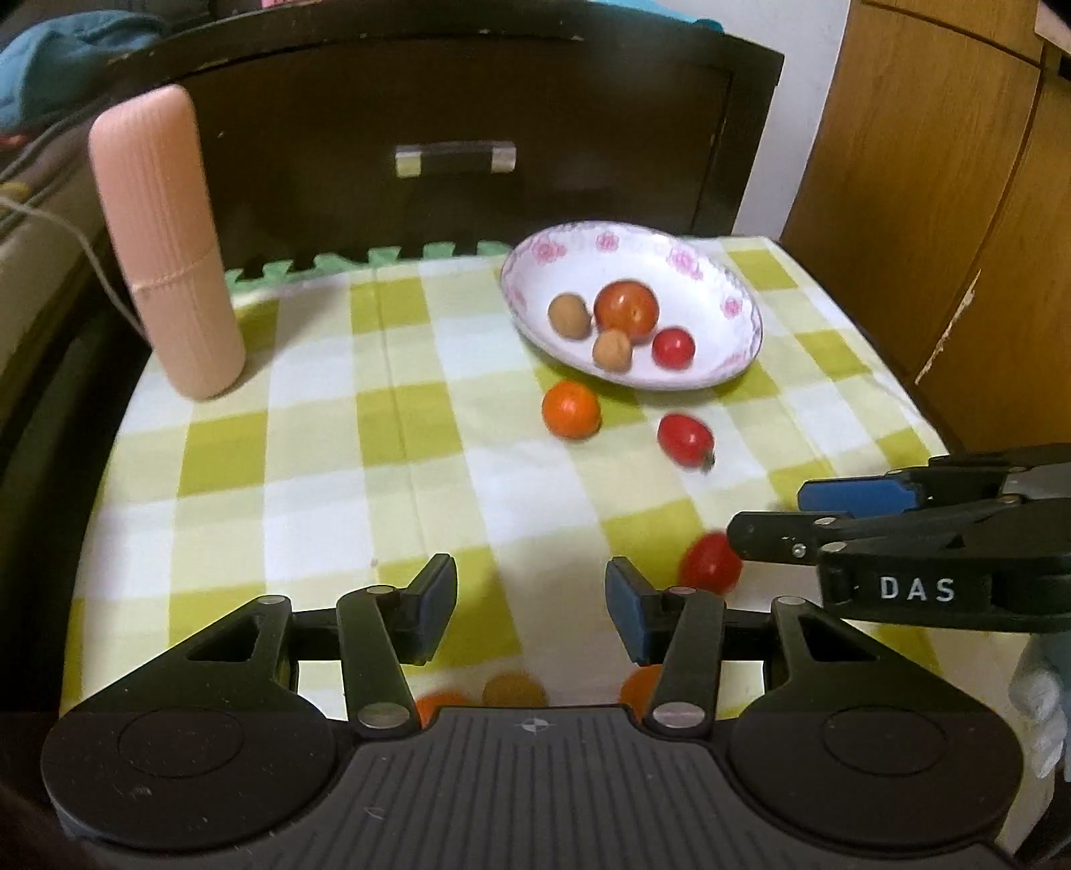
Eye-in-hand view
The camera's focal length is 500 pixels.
Does a 0.64 in opening suffice to grasp the cherry tomato across its width? Yes or no?
=> no
How far off is the white flowered bowl @ (717, 273) from the cherry tomato @ (685, 437), in inches? A rough figure will do.
=> Around 7 in, point to point.
distance camera the tall pink ribbed bottle
In inches, please. A rough figure will do.
=> The tall pink ribbed bottle sits about 7 in away.
